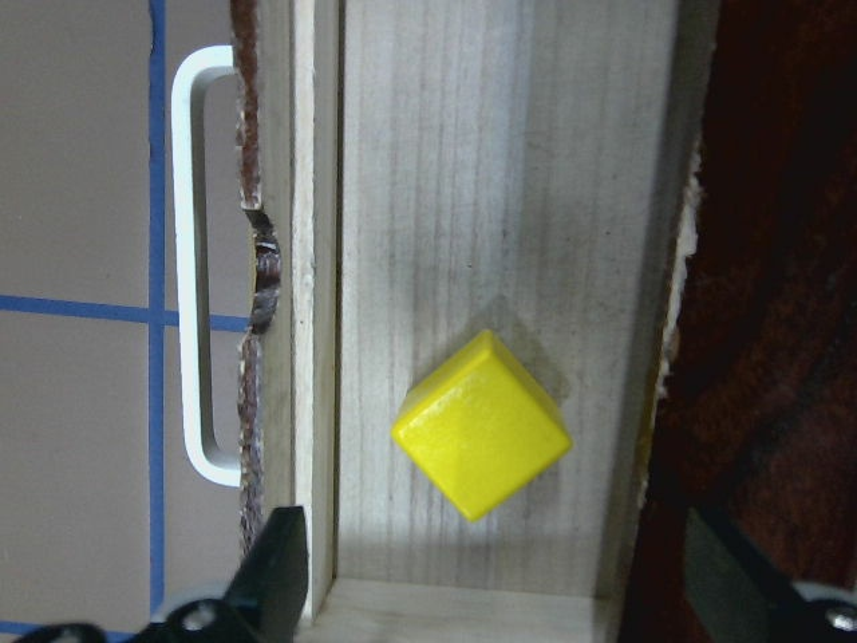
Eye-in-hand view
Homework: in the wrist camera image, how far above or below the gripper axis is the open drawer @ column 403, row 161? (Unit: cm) 8.1 centimetres up relative to the gripper axis.
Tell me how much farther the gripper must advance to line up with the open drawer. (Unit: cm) The open drawer: 11.5 centimetres.
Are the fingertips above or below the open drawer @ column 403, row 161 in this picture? The fingertips appear below the open drawer @ column 403, row 161 in the picture.
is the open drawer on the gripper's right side no
